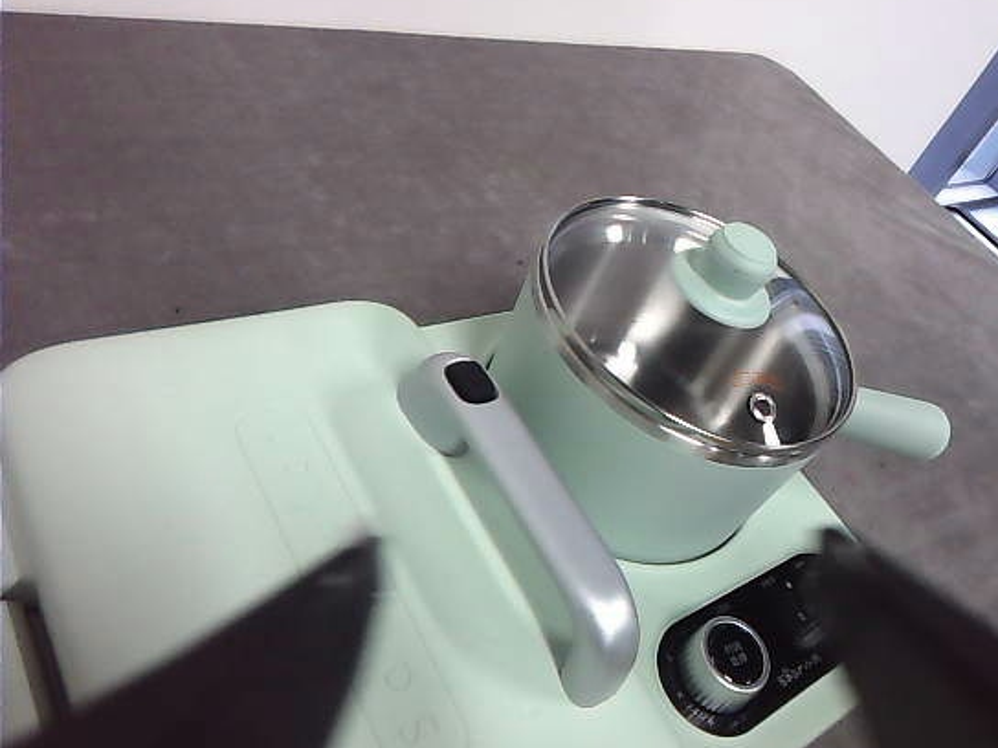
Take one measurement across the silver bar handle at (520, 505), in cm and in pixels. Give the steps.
Real span: about 13.9 cm
Edges: (434, 356), (621, 680)
Span in pixels = sqrt((621 - 434)^2 + (680 - 356)^2) = 374 px
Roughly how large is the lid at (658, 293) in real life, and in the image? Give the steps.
Real span: about 15.2 cm
Edges: (568, 213), (821, 437)
Span in pixels = sqrt((821 - 568)^2 + (437 - 213)^2) = 338 px
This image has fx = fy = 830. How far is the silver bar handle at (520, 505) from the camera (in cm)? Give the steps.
Distance = focal length * real span / span in pixels = 830 * 13.9 / 374 = 30.8 cm
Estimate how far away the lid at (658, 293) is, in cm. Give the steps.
Distance = focal length * real span / span in pixels = 830 * 15.2 / 338 = 37.3 cm
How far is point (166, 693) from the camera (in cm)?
8.0
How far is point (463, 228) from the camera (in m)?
0.59
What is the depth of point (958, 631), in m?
0.09
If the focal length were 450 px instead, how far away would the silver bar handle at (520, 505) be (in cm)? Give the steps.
Distance = focal length * real span / span in pixels = 450 * 13.9 / 374 = 16.7 cm
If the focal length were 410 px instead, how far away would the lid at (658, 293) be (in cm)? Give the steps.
Distance = focal length * real span / span in pixels = 410 * 15.2 / 338 = 18.4 cm
